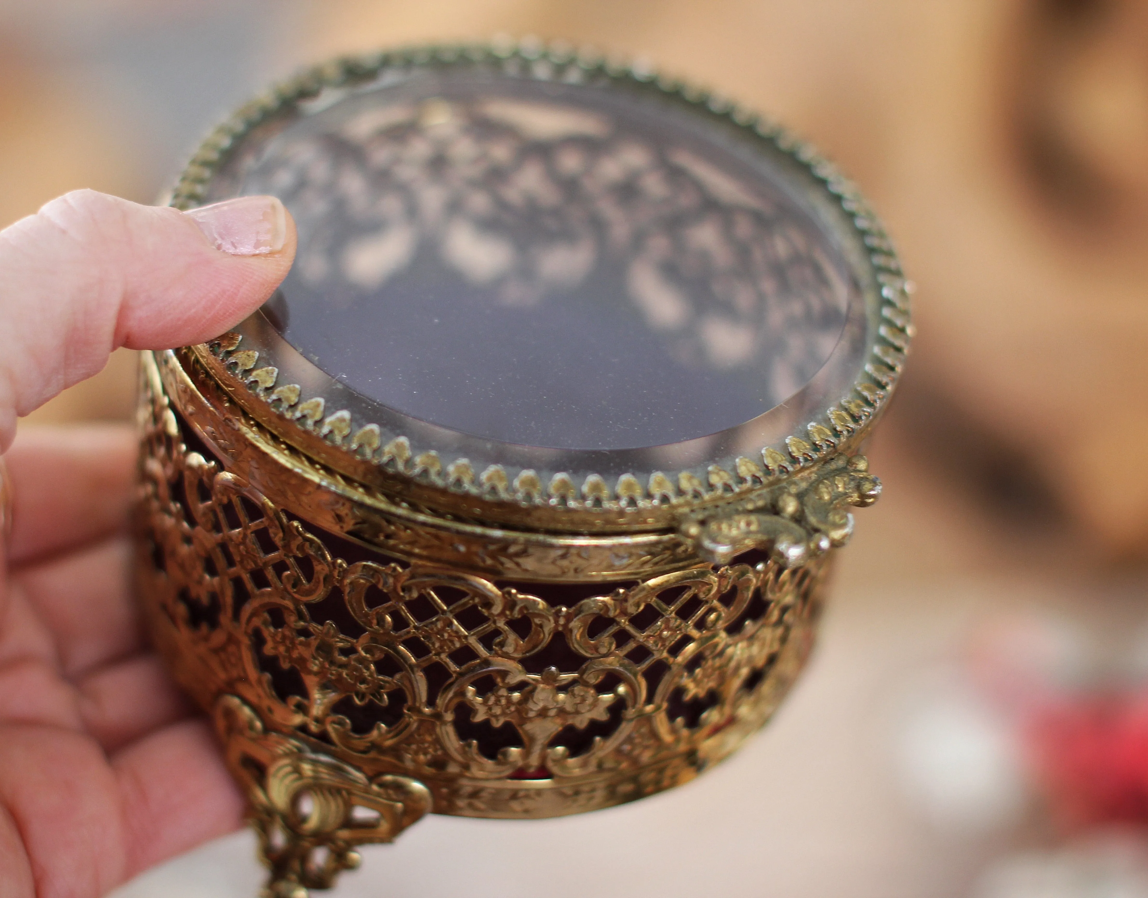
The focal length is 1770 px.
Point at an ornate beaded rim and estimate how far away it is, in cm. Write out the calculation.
Pixel: (526, 481)
Edge pixels: (170, 200), (905, 355)
Span in pixels = sqrt((905 - 170)**2 + (355 - 200)**2) = 751 px
Actual span ~ 9.0 cm
Depth = focal length * actual span / span in pixels = 1770 * 9.0 / 751 = 21.2 cm
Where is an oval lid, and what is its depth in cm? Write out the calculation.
Pixel: (550, 289)
Edge pixels: (171, 203), (906, 347)
Span in pixels = sqrt((906 - 171)**2 + (347 - 203)**2) = 749 px
Actual span ~ 10.1 cm
Depth = focal length * actual span / span in pixels = 1770 * 10.1 / 749 = 23.9 cm
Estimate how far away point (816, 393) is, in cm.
22.1
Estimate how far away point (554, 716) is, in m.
0.216
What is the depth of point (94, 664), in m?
0.267
